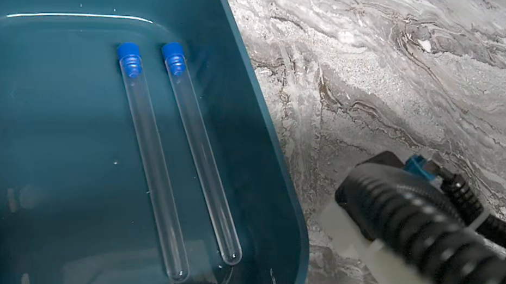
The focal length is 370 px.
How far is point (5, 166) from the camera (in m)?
0.211
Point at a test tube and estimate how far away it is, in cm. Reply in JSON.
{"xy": [201, 147], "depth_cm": 26.8}
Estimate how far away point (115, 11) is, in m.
0.270
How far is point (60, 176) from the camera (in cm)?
22.1
